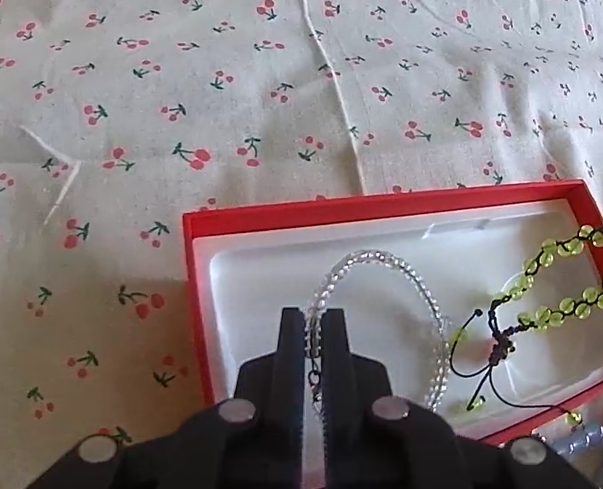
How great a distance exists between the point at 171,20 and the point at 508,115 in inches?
8.62

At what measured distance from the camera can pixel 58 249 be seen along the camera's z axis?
0.17 meters

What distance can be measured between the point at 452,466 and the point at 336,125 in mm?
188

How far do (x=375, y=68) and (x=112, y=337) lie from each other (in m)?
0.20

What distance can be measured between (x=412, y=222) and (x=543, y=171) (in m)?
0.14

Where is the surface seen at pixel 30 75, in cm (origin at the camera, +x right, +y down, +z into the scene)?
(-14.2, -8.5, 19.0)

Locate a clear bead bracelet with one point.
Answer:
(419,294)

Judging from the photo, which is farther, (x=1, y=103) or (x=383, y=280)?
(x=1, y=103)

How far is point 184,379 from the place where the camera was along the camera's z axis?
6.43 inches

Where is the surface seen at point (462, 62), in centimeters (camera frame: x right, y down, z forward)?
(10.9, -12.2, 27.0)

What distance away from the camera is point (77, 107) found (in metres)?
0.19

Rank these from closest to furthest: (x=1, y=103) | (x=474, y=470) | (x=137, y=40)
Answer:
(x=474, y=470) < (x=1, y=103) < (x=137, y=40)

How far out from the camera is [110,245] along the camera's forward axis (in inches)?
6.83

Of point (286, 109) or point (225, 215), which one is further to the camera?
point (286, 109)

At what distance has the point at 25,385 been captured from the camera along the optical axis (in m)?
0.14

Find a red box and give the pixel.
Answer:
(387, 205)

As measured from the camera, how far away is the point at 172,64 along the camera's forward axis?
215 mm

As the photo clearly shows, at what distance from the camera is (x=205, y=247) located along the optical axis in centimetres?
14.5

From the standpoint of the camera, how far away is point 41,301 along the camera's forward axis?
15.7 cm
